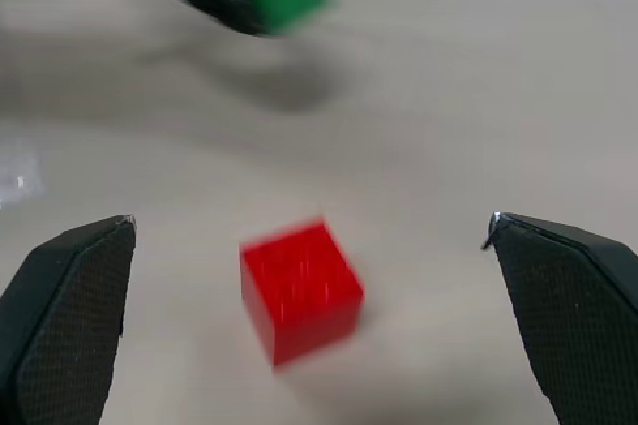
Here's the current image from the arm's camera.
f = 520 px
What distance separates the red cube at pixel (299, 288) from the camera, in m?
The depth is 0.161 m.
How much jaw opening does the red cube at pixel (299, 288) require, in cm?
Around 3.9 cm, I'd say.
